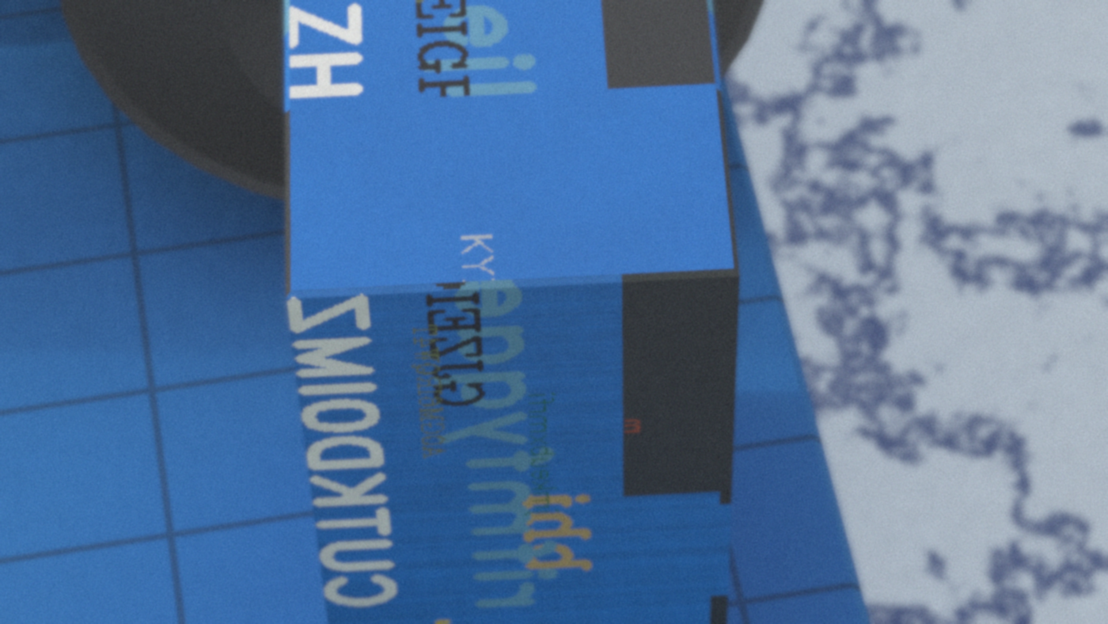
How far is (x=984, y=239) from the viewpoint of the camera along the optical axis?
164.9 cm

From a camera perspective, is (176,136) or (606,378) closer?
(606,378)

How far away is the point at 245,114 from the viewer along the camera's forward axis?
2.313 feet

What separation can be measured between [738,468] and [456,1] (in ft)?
0.554

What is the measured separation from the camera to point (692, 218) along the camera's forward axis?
493 mm

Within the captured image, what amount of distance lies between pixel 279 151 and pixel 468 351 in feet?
0.668

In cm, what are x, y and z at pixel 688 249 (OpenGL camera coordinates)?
(1.9, 0.9, -49.0)

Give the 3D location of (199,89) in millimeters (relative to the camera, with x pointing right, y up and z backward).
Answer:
(-70, 44, -706)

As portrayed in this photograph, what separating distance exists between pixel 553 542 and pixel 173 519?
139 millimetres

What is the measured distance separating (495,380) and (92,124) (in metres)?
0.232

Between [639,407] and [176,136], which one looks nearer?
[639,407]

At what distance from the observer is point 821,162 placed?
167.9cm

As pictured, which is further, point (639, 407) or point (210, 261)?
point (210, 261)

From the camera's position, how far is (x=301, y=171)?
1.638 feet

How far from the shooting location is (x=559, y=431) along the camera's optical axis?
51.5cm

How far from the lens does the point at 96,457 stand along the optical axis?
2.186 feet

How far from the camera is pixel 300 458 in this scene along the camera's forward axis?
66.5 cm

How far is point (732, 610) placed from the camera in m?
0.643

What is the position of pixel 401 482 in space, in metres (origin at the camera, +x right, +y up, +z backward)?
(-0.022, -0.025, -0.523)

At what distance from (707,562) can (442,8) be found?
0.095 m

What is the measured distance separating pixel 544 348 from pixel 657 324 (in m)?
0.016
